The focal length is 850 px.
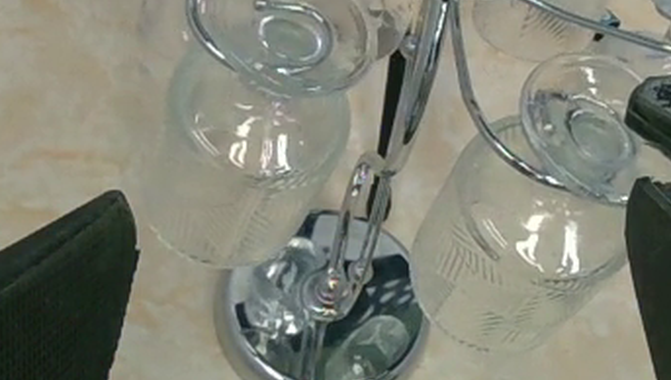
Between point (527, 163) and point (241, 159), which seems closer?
point (527, 163)

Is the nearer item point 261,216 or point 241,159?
point 241,159

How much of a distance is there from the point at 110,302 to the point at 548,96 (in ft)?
0.599

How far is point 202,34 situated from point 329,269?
0.327 metres

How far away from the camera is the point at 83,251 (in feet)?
0.406

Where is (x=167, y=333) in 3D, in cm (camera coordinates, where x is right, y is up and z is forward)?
(-10.8, -9.2, 57.2)

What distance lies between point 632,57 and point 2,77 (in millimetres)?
509

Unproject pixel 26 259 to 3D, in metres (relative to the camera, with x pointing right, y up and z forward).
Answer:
(-0.039, -0.008, 0.111)

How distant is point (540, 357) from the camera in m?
0.607

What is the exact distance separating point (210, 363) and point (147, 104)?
22.0 centimetres

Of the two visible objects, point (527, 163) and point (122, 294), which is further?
point (527, 163)

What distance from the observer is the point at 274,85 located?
0.882ft

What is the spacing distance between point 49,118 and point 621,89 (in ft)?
1.594

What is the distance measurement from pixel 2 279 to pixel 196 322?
485mm

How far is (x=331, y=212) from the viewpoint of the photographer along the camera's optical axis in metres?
0.617

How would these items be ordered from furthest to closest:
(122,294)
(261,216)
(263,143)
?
(261,216), (263,143), (122,294)

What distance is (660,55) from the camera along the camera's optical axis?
313 millimetres

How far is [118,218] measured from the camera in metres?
0.141

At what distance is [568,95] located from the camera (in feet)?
0.912

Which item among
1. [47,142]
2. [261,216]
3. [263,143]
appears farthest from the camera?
[47,142]

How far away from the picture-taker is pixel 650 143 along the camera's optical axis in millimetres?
260

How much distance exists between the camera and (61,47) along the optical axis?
0.694 meters

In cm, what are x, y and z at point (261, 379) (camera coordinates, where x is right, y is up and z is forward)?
(-4.5, -11.6, 54.9)
